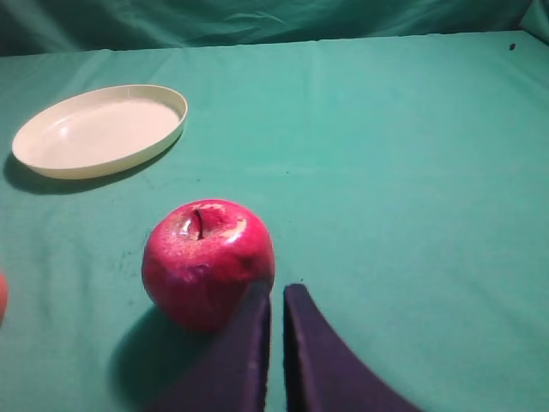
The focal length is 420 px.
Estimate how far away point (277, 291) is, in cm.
28.3
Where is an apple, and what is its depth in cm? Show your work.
Pixel: (210, 248)
Edges: (155, 303), (259, 219)
Apparent span = √((259 − 155)² + (303 − 219)²) = 134 px
Physical span ≈ 7.4 cm
Distance = focal length × physical span ÷ apparent span = 420 × 7.4 ÷ 134 = 23.2 cm
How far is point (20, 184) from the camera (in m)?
0.419
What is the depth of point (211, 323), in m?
0.232
